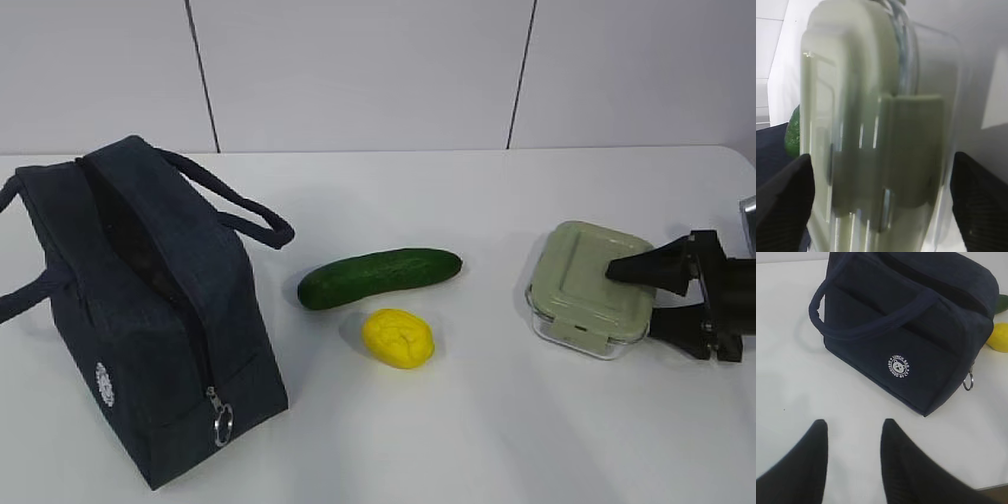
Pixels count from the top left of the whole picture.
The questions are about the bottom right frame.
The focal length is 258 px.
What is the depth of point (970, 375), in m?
0.472
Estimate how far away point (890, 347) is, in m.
0.370
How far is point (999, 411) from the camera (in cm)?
42.5
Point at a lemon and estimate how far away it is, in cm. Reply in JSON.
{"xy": [1004, 337], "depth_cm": 49.8}
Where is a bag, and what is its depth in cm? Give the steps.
Pixel: (907, 330)
Opposite edges: (826, 270), (977, 354)
Apparent span = √((977 − 826)² + (354 − 270)²) = 173 px
Real span ≈ 23.3 cm
Depth = focal length × real span ÷ apparent span = 258 × 23.3 ÷ 173 = 34.7 cm
